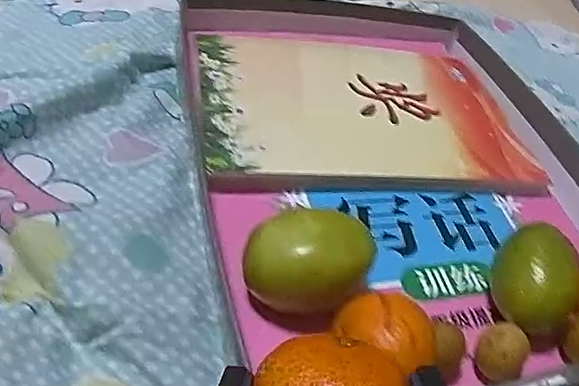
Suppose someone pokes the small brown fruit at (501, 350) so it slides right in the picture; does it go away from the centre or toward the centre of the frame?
away from the centre
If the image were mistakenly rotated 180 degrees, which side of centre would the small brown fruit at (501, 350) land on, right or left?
left
